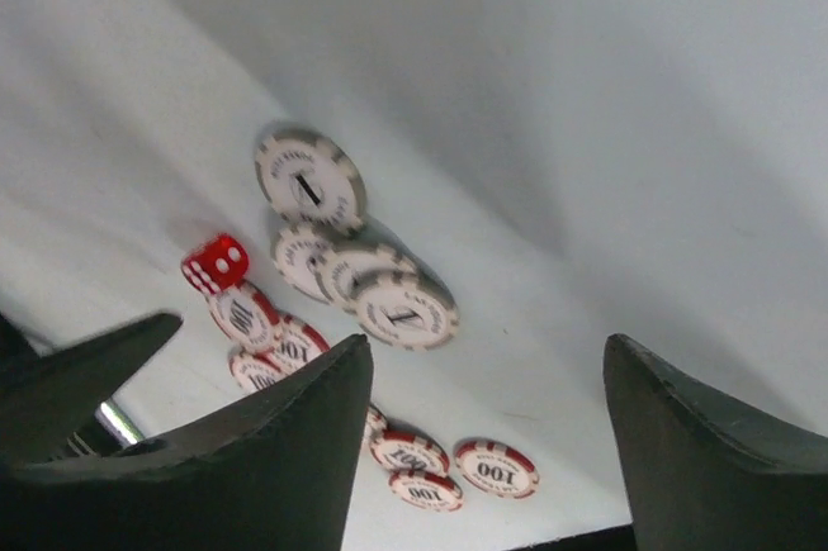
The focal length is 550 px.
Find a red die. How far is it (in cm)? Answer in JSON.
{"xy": [216, 262], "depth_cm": 20.4}
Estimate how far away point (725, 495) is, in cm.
7.3
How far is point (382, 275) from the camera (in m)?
0.188
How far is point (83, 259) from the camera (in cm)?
25.6
